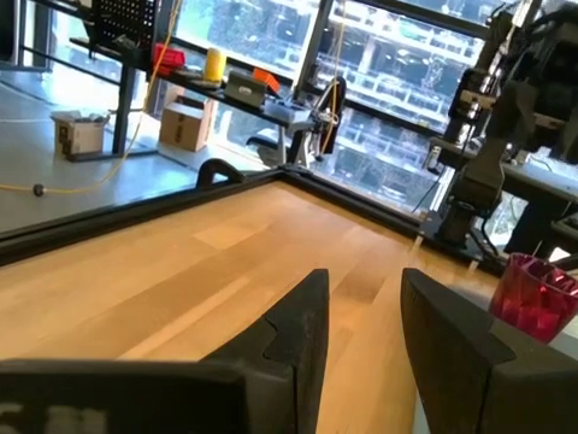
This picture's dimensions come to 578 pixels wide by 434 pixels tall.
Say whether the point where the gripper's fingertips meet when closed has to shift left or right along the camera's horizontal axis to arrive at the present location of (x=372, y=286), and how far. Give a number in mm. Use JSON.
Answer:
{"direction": "right", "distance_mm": 88}

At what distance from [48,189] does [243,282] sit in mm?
2423

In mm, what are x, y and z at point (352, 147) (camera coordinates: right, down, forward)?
(537, -582, 3247)

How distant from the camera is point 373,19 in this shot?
9.734 ft

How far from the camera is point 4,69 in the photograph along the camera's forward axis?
3.891 m

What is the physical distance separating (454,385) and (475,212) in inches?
27.07

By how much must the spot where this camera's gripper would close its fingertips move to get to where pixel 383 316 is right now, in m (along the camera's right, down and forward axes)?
(0.088, 0.094, 0.329)

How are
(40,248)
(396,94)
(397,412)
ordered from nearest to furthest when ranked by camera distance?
(397,412) → (40,248) → (396,94)

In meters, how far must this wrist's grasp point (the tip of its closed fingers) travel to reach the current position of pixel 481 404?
0.053

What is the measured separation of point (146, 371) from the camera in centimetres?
3.8

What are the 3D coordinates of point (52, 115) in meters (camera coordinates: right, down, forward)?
(-1.654, -0.716, 2.896)

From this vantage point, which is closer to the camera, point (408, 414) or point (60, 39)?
point (408, 414)

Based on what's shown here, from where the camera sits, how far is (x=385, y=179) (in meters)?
3.181

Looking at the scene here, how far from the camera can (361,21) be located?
118.40 inches

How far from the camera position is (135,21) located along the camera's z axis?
2.465 metres

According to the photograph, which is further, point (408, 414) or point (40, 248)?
point (40, 248)

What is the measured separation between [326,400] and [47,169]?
2888 millimetres

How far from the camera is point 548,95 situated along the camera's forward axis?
1.261 ft

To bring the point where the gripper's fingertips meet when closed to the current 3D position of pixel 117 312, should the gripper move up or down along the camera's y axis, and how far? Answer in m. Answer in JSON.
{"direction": "down", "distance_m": 0.059}

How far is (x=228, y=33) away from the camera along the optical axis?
3.315 m

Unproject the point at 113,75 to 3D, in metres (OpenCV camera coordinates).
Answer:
(-1.591, -1.296, 3.722)

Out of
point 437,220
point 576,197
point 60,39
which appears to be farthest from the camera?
point 60,39

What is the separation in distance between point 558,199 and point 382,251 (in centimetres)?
68.6

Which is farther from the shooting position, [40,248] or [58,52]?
[58,52]

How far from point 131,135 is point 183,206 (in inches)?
127.48

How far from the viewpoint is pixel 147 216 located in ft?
1.619

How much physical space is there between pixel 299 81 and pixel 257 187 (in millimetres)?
2733
